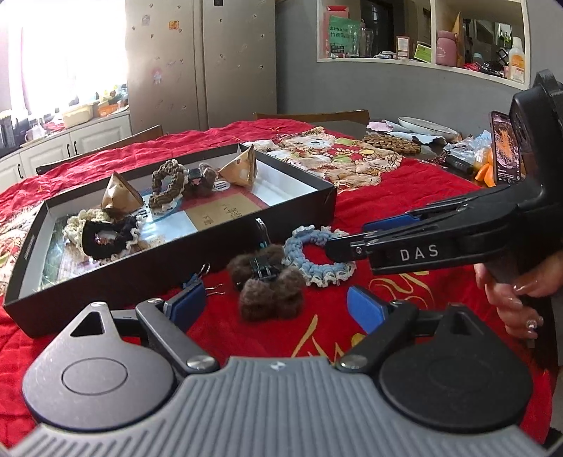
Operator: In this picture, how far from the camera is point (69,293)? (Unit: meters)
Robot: 0.14
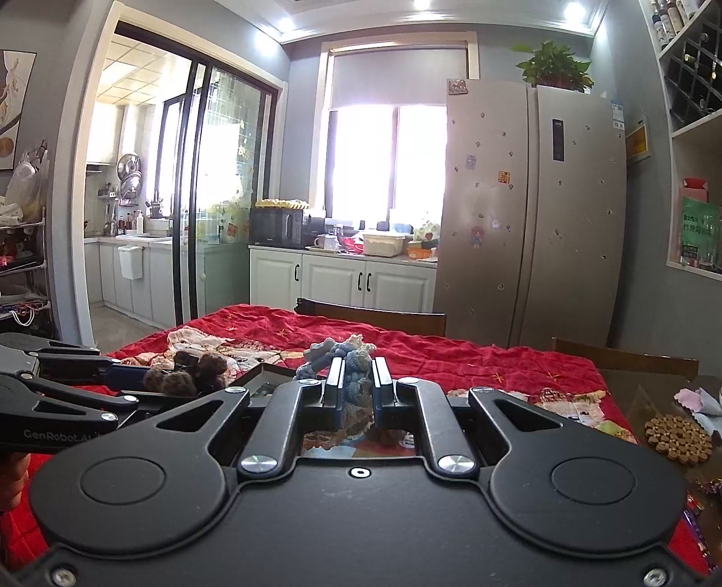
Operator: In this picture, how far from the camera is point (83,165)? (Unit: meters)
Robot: 1.10
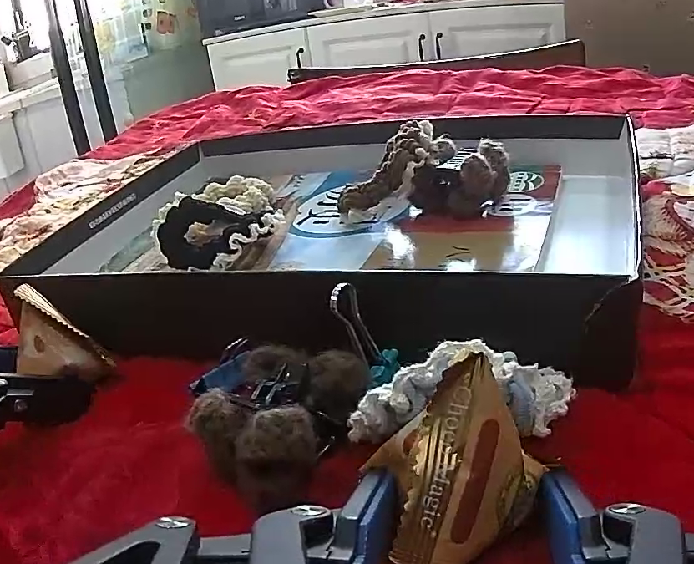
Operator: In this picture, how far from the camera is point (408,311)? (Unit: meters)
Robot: 0.21
